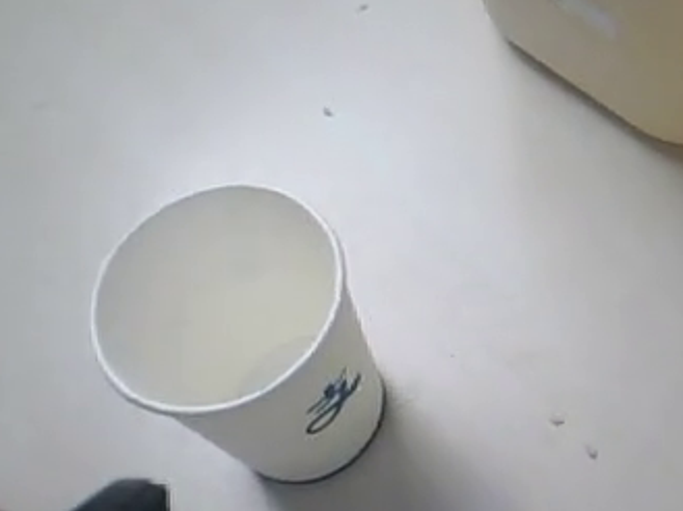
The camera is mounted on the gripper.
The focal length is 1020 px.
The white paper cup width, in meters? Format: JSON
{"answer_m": 0.094}
